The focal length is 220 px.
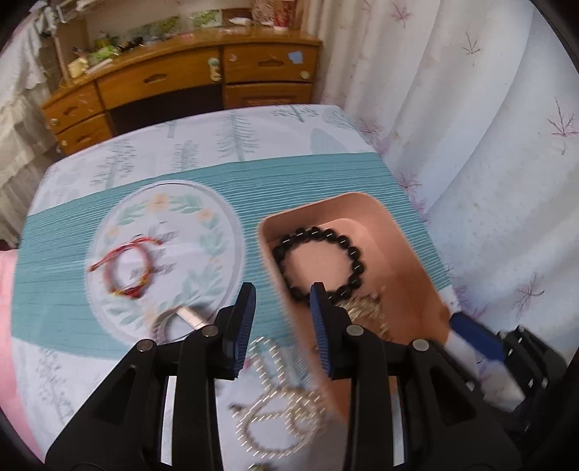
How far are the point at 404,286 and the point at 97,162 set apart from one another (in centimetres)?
49.7

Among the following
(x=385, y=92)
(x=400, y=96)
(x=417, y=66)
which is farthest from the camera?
(x=385, y=92)

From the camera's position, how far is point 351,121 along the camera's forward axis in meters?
0.378

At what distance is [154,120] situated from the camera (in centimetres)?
70.2

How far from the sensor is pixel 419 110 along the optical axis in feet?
1.099

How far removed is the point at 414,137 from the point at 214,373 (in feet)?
1.624

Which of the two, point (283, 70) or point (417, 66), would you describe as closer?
point (417, 66)

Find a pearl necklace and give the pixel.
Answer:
[278, 408]

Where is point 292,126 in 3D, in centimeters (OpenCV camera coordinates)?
(1.4, -16.9, 34.7)

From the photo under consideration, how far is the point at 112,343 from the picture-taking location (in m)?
0.154

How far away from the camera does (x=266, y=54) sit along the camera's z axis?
0.600m

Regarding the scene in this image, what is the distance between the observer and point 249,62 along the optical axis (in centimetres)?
61.3

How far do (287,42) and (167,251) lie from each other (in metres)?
0.765

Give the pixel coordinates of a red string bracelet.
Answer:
[124,269]

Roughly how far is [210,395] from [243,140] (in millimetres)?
327

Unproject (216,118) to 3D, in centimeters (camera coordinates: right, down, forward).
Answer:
(-11.9, -19.3, 34.8)

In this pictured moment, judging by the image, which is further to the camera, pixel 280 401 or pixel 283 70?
pixel 283 70

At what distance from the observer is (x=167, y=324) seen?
177mm

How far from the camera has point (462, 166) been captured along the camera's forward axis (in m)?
0.272
